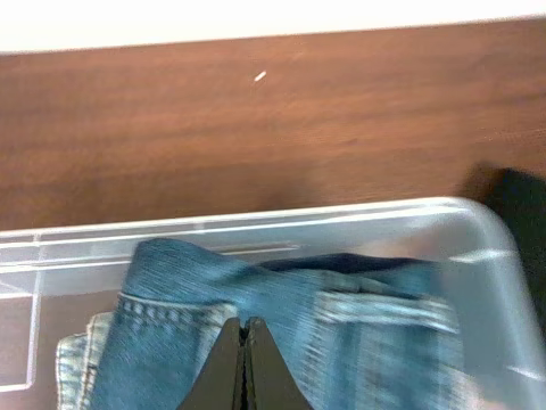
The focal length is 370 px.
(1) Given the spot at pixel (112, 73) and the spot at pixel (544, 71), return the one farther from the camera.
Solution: The spot at pixel (544, 71)
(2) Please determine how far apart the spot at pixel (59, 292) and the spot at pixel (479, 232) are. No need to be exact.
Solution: Around 29 centimetres
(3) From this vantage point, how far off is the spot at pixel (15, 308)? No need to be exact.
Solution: Around 28 centimetres
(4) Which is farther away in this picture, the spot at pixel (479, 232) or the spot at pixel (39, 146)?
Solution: The spot at pixel (39, 146)
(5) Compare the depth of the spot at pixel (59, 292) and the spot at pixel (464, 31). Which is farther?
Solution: The spot at pixel (464, 31)
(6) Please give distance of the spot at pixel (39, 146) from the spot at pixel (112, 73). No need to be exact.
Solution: Around 10 centimetres
